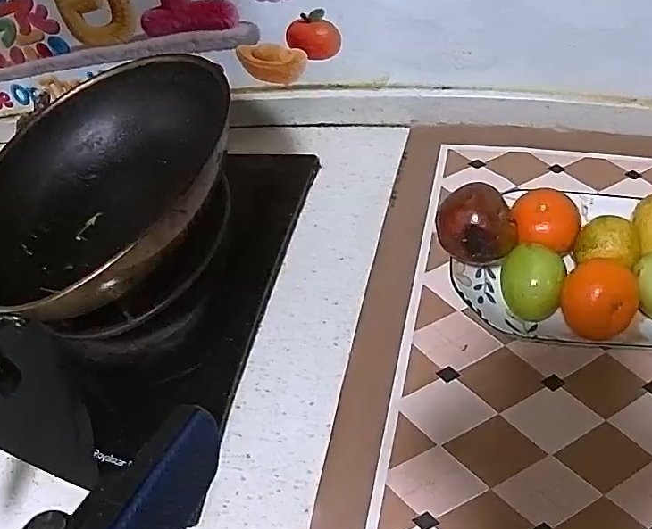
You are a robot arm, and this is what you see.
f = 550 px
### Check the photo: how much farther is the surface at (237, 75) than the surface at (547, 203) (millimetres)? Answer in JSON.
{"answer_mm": 209}

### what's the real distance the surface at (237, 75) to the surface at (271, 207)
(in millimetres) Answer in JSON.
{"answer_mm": 187}

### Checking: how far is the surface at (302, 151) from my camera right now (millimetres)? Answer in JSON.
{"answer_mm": 625}

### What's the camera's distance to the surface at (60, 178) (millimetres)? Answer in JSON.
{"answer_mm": 566}

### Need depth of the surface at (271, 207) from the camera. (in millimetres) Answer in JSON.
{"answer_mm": 575}

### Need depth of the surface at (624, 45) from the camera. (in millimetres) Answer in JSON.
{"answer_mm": 459}

